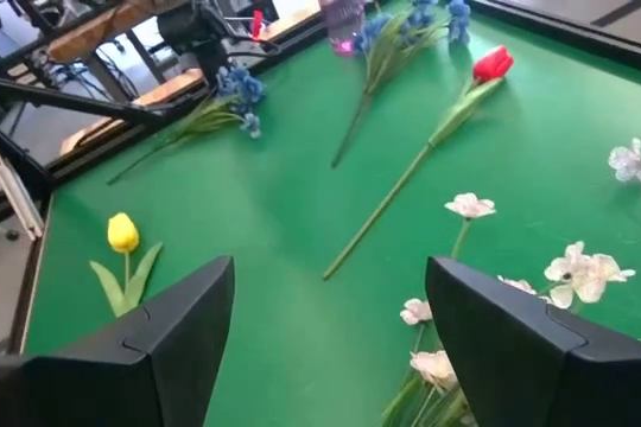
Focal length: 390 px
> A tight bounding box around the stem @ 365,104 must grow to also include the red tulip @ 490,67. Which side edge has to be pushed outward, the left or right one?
right
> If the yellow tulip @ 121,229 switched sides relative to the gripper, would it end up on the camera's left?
no
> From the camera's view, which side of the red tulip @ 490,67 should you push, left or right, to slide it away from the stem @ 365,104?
left
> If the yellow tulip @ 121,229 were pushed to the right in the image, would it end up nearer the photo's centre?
yes
